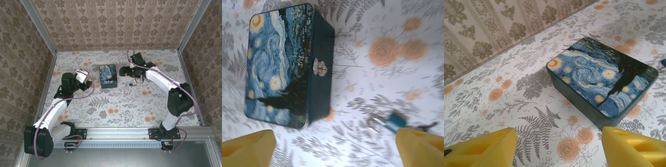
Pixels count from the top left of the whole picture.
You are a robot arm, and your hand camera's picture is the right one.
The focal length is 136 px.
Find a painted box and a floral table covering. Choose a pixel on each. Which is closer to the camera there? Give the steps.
Painted box: pixel (601, 82), depth ≈ 24.0 cm
Floral table covering: pixel (495, 69), depth ≈ 43.5 cm
Compare the depths: 24.0 < 43.5
Closer: painted box
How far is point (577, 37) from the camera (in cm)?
45.2
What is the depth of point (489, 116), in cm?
33.2
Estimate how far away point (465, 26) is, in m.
0.403
